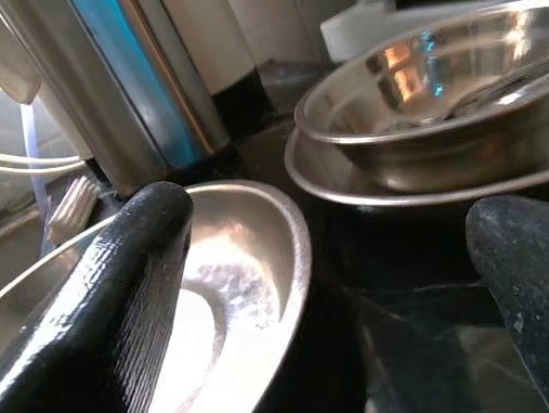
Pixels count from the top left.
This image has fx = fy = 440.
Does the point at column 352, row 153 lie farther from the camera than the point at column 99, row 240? Yep
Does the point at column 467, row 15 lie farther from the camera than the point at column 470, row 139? Yep
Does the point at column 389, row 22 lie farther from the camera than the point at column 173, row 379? Yep
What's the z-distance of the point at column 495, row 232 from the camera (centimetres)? 9
